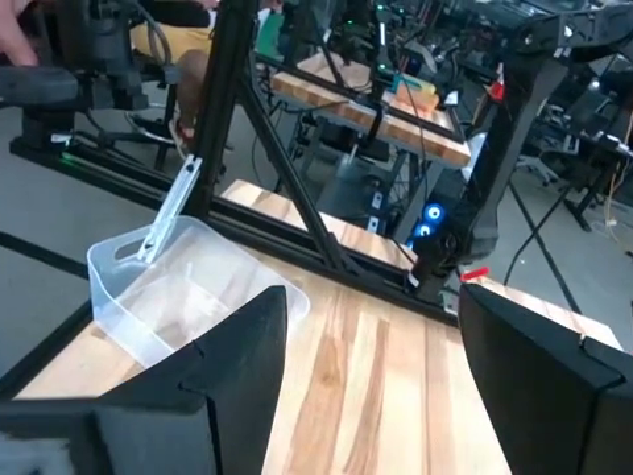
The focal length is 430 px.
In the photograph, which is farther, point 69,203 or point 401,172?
point 401,172

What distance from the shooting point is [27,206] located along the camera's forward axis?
73.44 inches

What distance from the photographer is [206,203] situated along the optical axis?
0.623m

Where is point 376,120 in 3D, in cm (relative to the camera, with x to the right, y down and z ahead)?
(21.4, -41.3, 150.7)

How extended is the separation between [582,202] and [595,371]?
16.770ft

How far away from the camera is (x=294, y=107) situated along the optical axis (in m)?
1.577

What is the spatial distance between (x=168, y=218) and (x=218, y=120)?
140mm

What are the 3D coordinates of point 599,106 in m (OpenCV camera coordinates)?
(2.636, -1.223, 3.813)

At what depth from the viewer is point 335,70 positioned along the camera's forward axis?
1759mm

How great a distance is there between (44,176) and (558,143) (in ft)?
14.281

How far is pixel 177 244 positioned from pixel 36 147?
0.259 meters

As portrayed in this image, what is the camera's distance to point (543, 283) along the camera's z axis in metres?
2.812

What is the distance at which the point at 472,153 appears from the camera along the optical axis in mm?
1592

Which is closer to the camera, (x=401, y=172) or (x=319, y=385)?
(x=319, y=385)

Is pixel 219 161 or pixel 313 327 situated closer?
pixel 313 327

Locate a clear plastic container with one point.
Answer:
(173,297)

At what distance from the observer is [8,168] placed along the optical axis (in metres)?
2.042

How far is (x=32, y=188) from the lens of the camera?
1.979m
